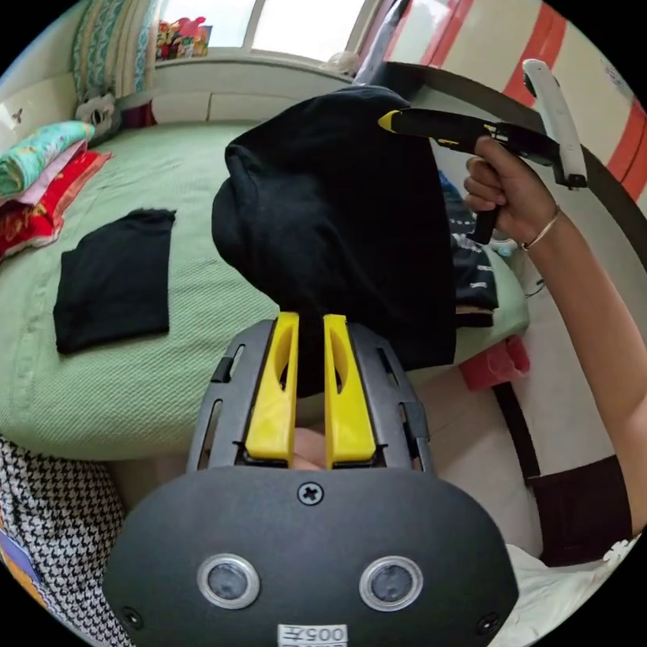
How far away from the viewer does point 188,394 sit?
0.366 metres

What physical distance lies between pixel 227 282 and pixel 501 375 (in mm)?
1536

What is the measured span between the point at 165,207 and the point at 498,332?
134.5cm

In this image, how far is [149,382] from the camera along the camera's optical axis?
34.6 cm

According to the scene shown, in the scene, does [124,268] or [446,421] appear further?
[446,421]

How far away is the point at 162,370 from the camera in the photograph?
0.364 meters

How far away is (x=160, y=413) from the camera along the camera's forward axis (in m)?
0.337

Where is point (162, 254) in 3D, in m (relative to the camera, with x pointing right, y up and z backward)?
(-0.400, 0.175, -0.452)

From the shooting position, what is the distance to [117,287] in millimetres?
370

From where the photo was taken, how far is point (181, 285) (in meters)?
0.445

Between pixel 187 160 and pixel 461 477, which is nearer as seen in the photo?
pixel 187 160

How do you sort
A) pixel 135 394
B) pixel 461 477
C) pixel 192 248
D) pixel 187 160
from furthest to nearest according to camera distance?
pixel 461 477 → pixel 187 160 → pixel 192 248 → pixel 135 394

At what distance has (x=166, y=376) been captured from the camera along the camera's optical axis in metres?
0.363

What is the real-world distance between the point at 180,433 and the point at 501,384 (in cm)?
197.6

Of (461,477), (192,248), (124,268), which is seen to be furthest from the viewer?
(461,477)

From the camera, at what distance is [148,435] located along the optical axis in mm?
321

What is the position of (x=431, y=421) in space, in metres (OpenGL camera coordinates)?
(0.661, -0.589, -1.177)

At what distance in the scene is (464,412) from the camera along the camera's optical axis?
126.9cm

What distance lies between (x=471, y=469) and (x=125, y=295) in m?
1.865

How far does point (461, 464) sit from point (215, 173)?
6.656 ft

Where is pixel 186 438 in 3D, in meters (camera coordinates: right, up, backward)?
(-0.272, -0.229, -0.355)

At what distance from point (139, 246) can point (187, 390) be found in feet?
1.300

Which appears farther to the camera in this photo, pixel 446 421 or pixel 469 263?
pixel 446 421
